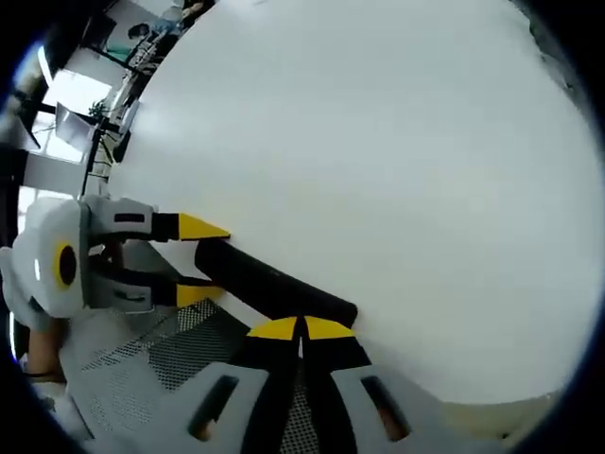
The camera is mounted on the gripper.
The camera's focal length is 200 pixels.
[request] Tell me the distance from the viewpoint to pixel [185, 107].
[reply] The z-distance from the camera to pixel [185, 107] is 238 mm.
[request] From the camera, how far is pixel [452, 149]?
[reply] Pixel [452, 149] has a depth from the camera of 108 mm.
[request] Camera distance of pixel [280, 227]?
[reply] Pixel [280, 227] is at a depth of 156 mm.
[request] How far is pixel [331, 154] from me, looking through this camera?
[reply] Seen from the camera, pixel [331, 154] lies at a depth of 144 mm.
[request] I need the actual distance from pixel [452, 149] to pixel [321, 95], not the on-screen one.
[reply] Between pixel [452, 149] and pixel [321, 95], the distance is 119 mm.
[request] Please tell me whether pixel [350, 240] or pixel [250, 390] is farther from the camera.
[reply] From the camera's viewpoint, the farther of pixel [350, 240] and pixel [250, 390] is pixel [350, 240].
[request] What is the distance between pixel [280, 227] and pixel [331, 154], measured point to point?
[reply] The direct distance between pixel [280, 227] and pixel [331, 154] works out to 69 mm.
